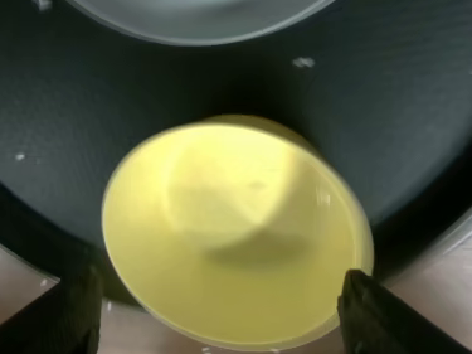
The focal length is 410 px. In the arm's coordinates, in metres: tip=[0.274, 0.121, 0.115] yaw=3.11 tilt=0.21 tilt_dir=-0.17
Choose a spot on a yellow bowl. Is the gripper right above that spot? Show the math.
Yellow bowl: pixel (234, 222)
Where the gripper would land: (264, 133)
Gap right in the picture ≈ -0.016 m
Gap up in the picture ≈ -0.064 m
Picture right, in the arm's axes = (cos(yaw), sin(yaw)) = (cos(3.11), sin(3.11)) = (-1.000, 0.032)
Picture up, in the arm's axes = (-sin(yaw), cos(yaw)) = (-0.032, -1.000)
Move = gap right × picture right + gap up × picture up = -0.016 × (-1.000, 0.032) + (-0.064) × (-0.032, -1.000) = (0.018, 0.063) m
Goal = tip + move = (0.274, 0.121) + (0.018, 0.063) = (0.292, 0.184) m
Distance to move = √(0.018² + 0.063²) = 0.066 m
Lined up (within 0.02 m)? 0.066 ≥ 0.02, so no
